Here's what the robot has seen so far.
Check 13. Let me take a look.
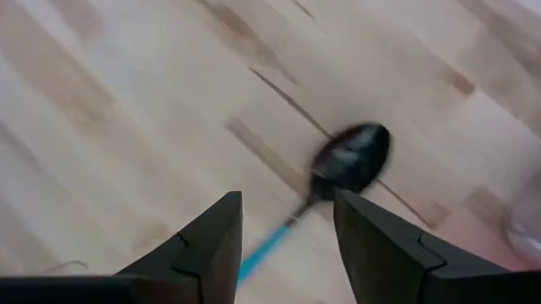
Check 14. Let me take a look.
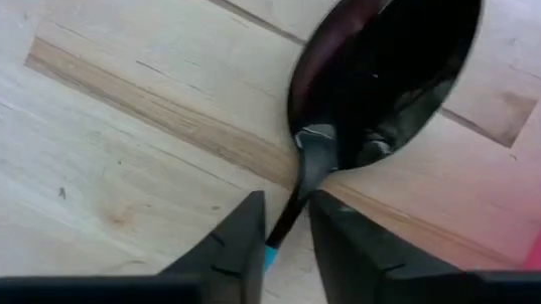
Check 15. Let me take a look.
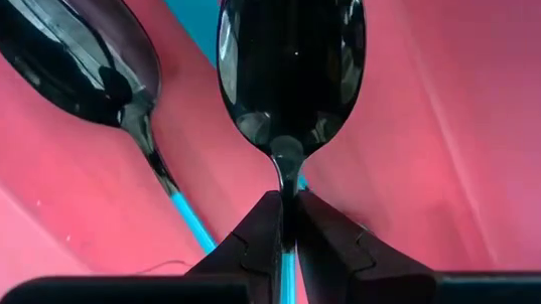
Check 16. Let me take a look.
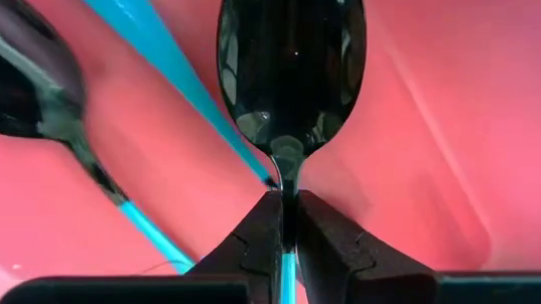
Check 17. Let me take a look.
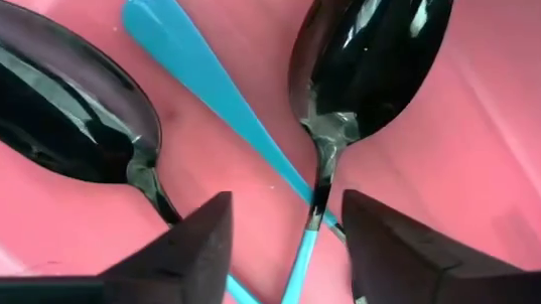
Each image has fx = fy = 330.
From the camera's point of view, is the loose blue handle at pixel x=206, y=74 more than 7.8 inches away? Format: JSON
{"value": false}
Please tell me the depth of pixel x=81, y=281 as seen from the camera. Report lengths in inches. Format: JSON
{"value_in": 1.4}
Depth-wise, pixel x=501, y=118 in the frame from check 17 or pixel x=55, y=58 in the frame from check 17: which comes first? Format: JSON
{"value": "pixel x=55, y=58 in the frame from check 17"}
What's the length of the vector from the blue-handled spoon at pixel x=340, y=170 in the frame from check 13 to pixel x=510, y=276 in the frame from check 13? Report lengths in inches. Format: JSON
{"value_in": 6.5}
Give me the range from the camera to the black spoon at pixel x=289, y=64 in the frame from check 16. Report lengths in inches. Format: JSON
{"value_in": 3.5}
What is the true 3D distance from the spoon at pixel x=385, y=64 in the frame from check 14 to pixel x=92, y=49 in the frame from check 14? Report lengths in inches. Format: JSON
{"value_in": 3.6}
